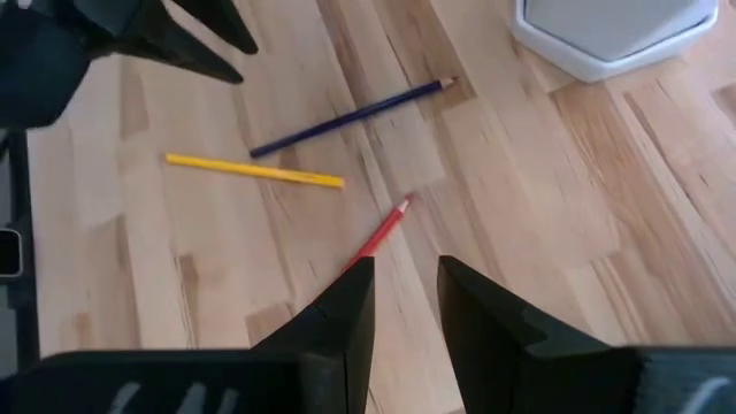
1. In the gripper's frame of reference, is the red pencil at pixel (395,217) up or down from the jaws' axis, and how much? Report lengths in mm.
It's 45 millimeters down.
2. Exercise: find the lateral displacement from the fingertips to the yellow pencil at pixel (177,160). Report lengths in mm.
It comes to 178 millimeters to the left.
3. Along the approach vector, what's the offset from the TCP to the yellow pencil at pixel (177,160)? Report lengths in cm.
21.3 centimeters along the approach axis.
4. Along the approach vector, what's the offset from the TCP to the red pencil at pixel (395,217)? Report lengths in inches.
Close to 5.9 inches.
